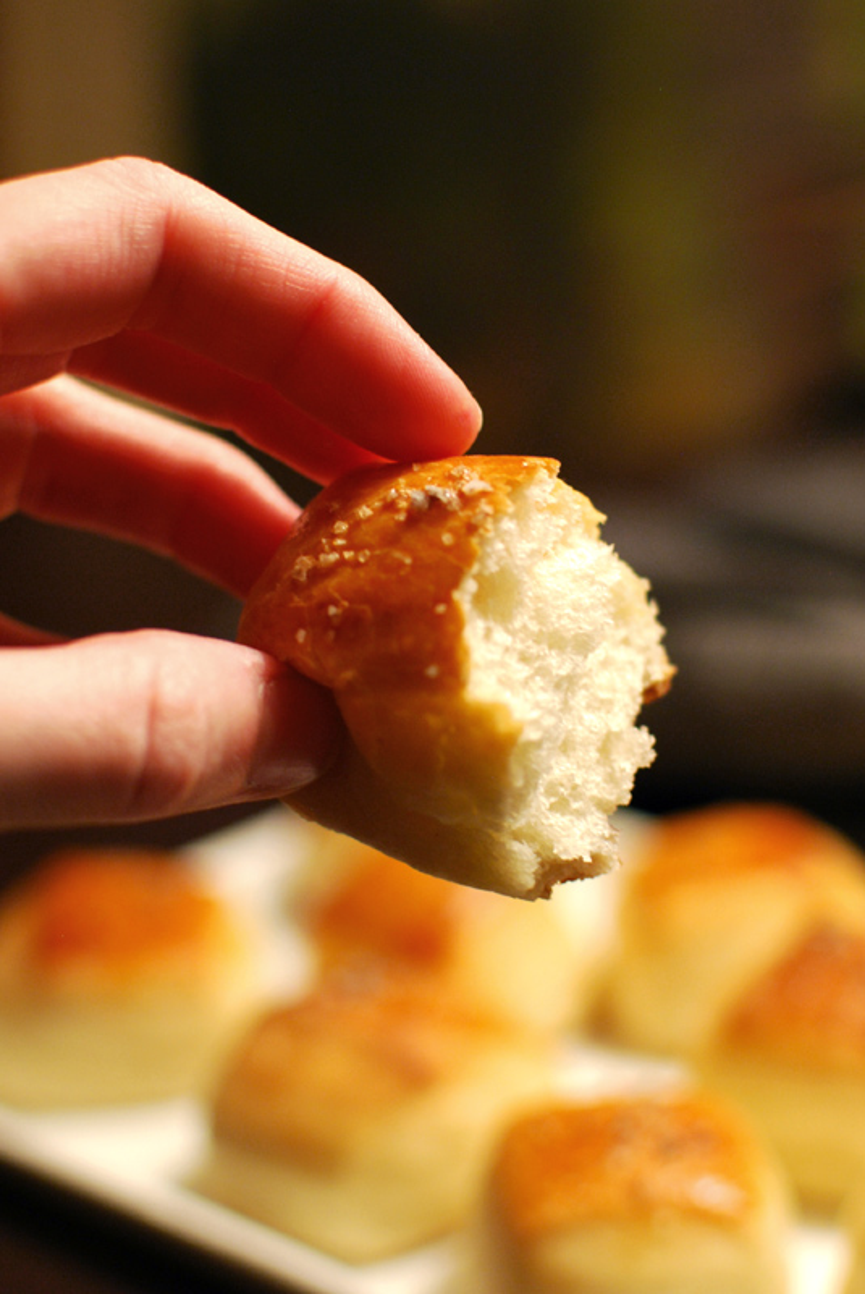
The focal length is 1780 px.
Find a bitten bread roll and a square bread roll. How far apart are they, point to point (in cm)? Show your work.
Bitten bread roll: pixel (469, 667), depth ~ 15.7 cm
Square bread roll: pixel (367, 1116), depth ~ 26.7 cm
Offset in the image plane ~ 7.0 cm
Depth offset = 26.7 - 15.7 = 11.0 cm
Straight-line distance = sqrt(offset in the image plane**2 + depth offset**2) = sqrt(7.0**2 + 11.0**2) = 13.0 cm
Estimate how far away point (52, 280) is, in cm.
15.7
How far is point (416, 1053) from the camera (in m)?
0.276
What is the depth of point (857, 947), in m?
0.297
